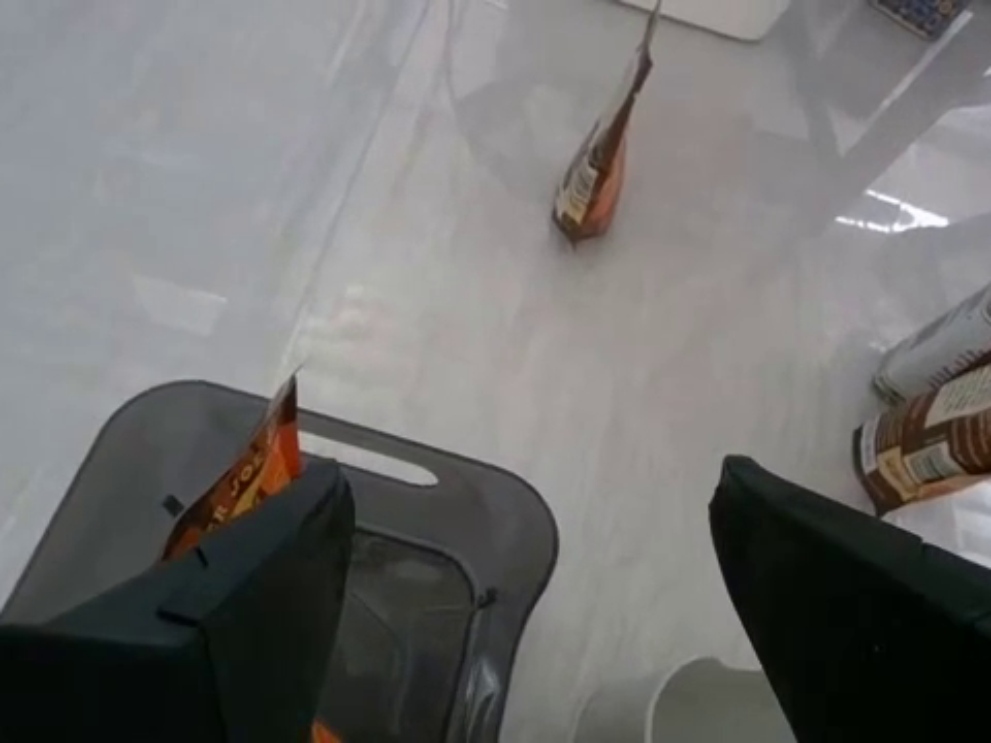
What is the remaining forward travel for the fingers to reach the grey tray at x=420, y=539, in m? 0.141 m.
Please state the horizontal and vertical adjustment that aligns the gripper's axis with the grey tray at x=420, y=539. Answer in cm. Left 3.1 cm; down 10.2 cm.
